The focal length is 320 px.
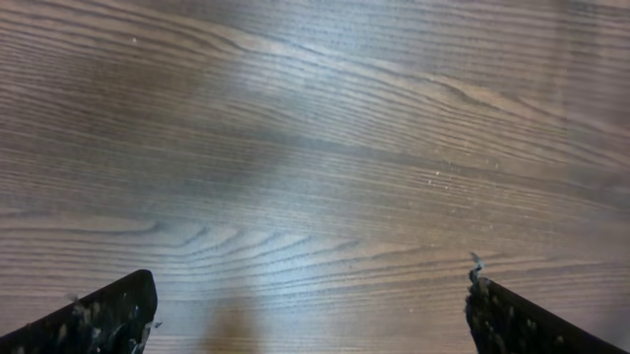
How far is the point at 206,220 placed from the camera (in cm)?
27.3

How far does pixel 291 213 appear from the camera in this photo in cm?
28.7

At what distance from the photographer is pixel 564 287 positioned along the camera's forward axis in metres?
0.40

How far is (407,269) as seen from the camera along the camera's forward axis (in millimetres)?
335

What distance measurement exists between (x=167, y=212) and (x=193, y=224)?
2.3cm

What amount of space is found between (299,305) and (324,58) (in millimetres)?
235

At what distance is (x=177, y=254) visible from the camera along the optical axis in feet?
0.91

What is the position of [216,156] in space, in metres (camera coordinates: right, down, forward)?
(-0.080, -0.017, 0.257)

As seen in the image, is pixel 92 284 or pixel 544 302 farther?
pixel 544 302

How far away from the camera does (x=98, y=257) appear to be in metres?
0.27

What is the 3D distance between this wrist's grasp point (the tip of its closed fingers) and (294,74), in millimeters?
191

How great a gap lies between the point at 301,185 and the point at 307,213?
0.03m

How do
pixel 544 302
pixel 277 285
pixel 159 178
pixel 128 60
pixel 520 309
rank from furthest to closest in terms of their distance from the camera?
1. pixel 544 302
2. pixel 277 285
3. pixel 159 178
4. pixel 128 60
5. pixel 520 309

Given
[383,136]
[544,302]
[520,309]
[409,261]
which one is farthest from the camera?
[544,302]

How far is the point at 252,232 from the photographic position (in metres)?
0.29

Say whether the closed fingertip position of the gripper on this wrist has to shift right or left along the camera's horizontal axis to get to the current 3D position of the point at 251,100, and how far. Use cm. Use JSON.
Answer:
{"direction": "left", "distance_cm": 4.9}

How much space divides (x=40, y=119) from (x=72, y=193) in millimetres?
57

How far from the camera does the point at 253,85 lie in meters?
0.24

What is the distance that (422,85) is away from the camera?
272mm

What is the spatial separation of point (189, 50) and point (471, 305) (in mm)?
231

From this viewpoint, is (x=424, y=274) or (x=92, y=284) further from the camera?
(x=424, y=274)

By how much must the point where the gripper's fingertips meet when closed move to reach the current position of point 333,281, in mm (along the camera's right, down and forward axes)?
(18, 70, 226)

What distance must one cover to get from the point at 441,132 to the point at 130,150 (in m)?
0.26

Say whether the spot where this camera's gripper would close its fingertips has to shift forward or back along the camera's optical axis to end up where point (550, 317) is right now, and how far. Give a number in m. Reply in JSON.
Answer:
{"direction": "back", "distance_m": 0.028}

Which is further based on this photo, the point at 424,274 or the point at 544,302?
the point at 544,302

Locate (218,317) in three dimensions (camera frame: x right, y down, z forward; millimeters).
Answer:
(-95, 135, 308)

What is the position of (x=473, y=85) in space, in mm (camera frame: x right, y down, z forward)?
(140, -82, 281)
